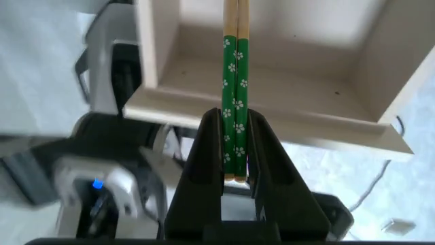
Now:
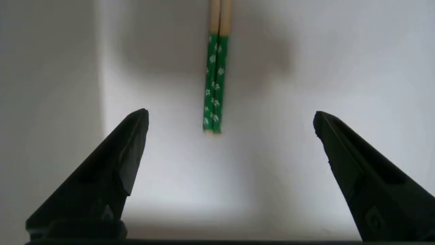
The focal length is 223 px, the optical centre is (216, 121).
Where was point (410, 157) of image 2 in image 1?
out of view
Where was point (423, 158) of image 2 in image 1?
out of view
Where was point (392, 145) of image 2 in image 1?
out of view
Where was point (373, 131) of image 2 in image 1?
out of view
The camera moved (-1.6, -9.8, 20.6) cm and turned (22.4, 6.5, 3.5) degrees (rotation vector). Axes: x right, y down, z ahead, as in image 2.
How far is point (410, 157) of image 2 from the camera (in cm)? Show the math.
Match in image 1: out of view, so can't triangulate
Depth by eye ≈ 19.9 cm
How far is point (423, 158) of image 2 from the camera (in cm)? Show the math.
Match in image 1: out of view, so can't triangulate
Depth by eye ≈ 20.0 cm
